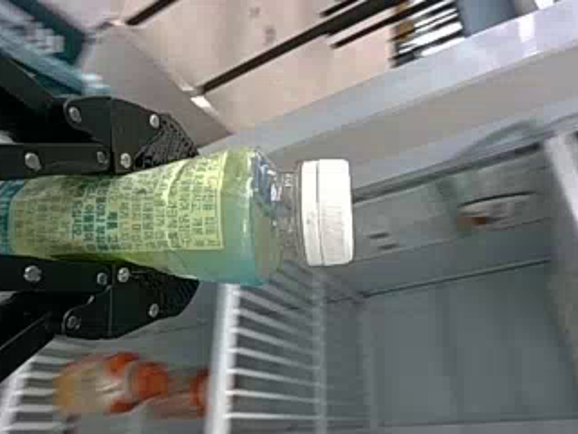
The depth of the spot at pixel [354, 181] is 35.0 centimetres.
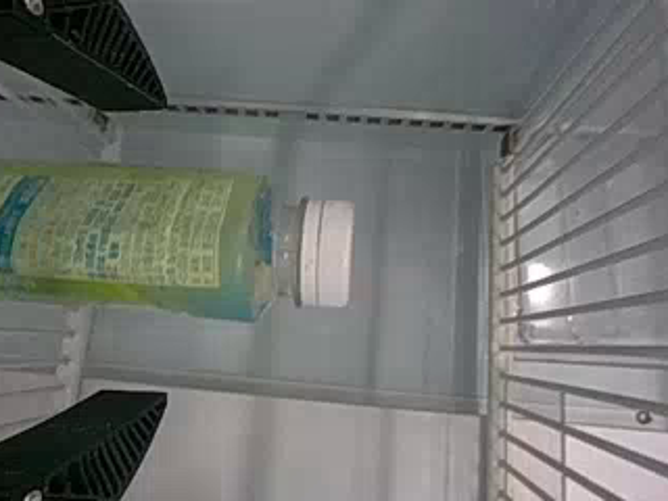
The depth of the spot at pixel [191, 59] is 26.5 centimetres.
